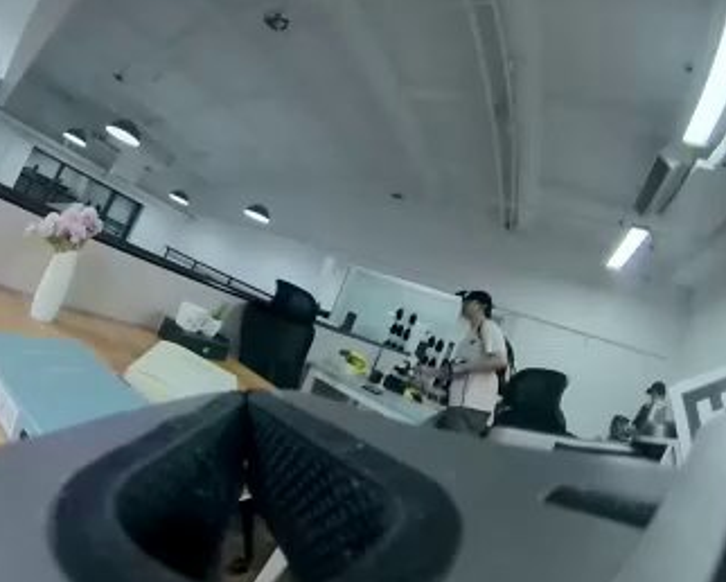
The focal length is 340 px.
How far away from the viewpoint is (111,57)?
304.7 cm

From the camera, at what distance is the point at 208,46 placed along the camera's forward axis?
115.60 inches

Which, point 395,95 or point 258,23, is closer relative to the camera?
point 258,23

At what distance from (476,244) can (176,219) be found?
16.898 ft

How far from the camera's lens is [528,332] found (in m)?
5.473

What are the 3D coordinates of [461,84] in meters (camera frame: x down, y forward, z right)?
(-1.929, 3.067, 1.071)

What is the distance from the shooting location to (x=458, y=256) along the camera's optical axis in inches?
224.04

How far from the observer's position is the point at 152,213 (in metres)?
5.057

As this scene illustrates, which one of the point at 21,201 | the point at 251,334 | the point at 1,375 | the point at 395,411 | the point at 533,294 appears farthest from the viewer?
the point at 533,294

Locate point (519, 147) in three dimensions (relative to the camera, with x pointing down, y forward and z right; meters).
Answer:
(-1.448, 3.572, 1.766)

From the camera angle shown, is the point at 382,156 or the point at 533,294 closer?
the point at 382,156

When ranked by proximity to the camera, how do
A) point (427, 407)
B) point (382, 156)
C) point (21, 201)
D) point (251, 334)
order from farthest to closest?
point (382, 156)
point (427, 407)
point (251, 334)
point (21, 201)

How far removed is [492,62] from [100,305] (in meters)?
3.306

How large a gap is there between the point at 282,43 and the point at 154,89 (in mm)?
2460

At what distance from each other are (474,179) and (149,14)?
4.641 metres

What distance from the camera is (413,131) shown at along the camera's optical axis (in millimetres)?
3968

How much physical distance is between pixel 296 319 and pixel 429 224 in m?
4.478

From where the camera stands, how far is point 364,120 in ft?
12.942

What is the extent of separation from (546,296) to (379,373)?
3.940m

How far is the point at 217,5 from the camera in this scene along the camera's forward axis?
237.2cm

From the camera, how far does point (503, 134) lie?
3.501 m

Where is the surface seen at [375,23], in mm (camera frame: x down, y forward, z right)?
(-2294, 2516, 270)

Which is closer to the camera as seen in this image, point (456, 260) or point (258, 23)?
point (258, 23)
